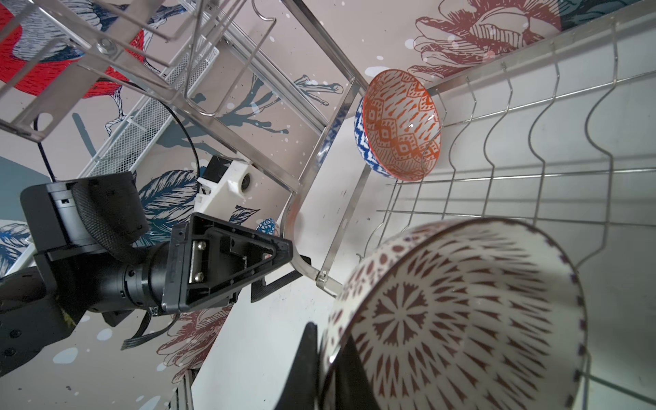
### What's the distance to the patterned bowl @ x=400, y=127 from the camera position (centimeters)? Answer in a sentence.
From where the picture was taken, the patterned bowl @ x=400, y=127 is about 30.2 cm away.

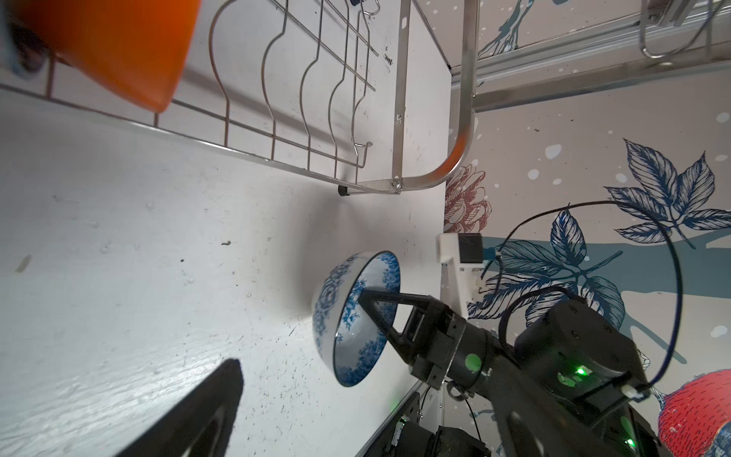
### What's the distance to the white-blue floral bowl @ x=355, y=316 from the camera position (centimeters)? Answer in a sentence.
From where the picture was taken, the white-blue floral bowl @ x=355, y=316 is about 28.9 cm away.

